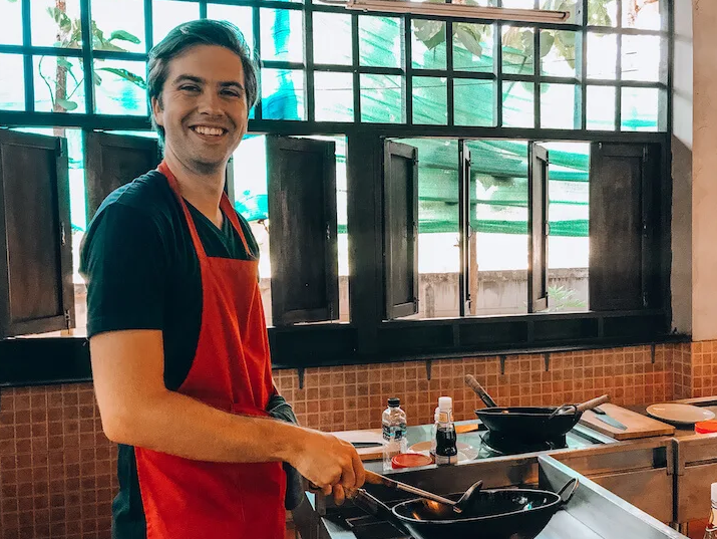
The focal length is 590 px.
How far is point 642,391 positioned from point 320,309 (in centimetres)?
232

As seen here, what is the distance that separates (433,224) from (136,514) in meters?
3.45

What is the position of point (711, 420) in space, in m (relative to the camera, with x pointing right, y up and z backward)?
(1.59, -0.68, -2.64)

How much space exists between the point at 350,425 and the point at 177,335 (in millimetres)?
2522

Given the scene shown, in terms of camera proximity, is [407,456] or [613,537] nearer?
[613,537]

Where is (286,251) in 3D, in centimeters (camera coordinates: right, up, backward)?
(-43, 11, -345)

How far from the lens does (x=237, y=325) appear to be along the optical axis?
4.17 ft

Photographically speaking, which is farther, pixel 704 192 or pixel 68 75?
pixel 704 192

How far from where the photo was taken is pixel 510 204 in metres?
4.96

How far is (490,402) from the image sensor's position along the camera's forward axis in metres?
2.37

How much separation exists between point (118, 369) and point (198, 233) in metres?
0.36

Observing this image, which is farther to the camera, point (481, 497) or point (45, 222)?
point (45, 222)

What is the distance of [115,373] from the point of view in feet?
3.29

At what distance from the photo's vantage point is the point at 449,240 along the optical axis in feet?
13.1

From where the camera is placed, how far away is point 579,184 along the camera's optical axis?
16.7ft

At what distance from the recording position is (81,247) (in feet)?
3.60

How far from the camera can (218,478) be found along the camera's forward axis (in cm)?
119

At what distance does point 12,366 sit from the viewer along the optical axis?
3125 millimetres

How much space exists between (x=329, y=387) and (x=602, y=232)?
2129 mm

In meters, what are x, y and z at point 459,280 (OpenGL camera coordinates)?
(0.65, -0.07, -3.77)

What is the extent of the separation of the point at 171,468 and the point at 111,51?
2.82m

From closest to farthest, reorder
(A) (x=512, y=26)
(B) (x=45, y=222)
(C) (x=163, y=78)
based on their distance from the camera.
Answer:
(C) (x=163, y=78) < (B) (x=45, y=222) < (A) (x=512, y=26)

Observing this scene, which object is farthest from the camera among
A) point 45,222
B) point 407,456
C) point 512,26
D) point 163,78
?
point 512,26
